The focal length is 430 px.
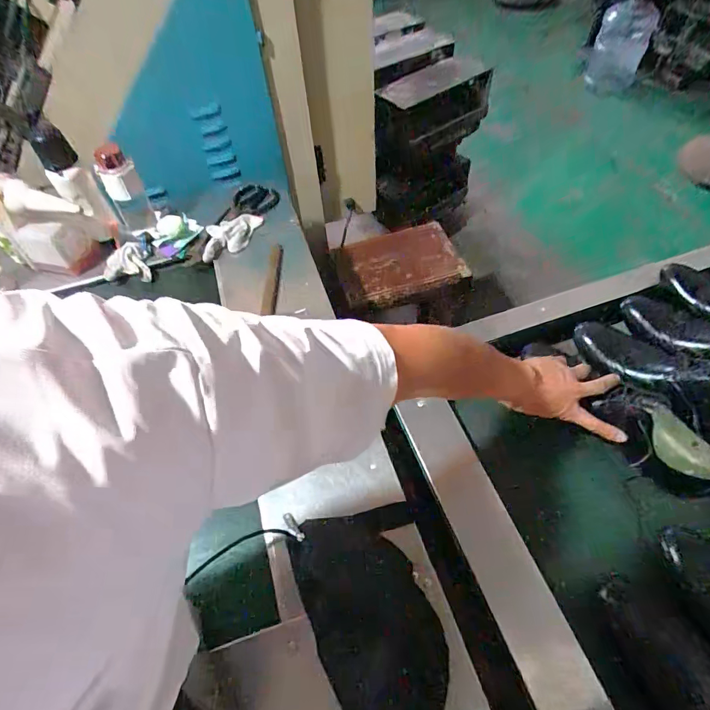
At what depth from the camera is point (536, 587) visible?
55.7cm

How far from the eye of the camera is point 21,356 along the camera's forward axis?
0.165 m

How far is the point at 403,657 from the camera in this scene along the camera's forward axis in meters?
0.530

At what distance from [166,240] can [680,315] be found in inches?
40.87

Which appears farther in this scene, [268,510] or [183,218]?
[183,218]

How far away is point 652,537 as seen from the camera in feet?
1.866

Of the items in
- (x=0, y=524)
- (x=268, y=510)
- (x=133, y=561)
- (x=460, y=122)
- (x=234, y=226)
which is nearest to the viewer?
(x=0, y=524)

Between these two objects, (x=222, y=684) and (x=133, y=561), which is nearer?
(x=133, y=561)

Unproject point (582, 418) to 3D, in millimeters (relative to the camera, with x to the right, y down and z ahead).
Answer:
(319, 89, 610)

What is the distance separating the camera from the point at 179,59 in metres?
0.868

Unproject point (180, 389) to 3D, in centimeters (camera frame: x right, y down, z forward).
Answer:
(-8.2, 1.6, 20.0)

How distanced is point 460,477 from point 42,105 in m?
1.237

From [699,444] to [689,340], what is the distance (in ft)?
0.700

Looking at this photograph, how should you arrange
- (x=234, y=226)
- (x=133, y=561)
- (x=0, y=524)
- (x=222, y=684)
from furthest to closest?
1. (x=234, y=226)
2. (x=222, y=684)
3. (x=133, y=561)
4. (x=0, y=524)

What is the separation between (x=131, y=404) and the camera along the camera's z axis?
0.600ft

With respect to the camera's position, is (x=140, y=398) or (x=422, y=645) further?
(x=422, y=645)

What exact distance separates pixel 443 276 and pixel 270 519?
85.4 centimetres

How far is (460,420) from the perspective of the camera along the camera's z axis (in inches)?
25.94

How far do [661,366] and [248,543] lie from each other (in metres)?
0.662

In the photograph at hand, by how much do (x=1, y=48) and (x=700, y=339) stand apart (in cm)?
151.7

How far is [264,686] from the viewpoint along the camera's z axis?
0.522 m

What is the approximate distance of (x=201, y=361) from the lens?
209mm

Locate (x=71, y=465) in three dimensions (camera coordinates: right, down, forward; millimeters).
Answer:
(-114, 44, 171)
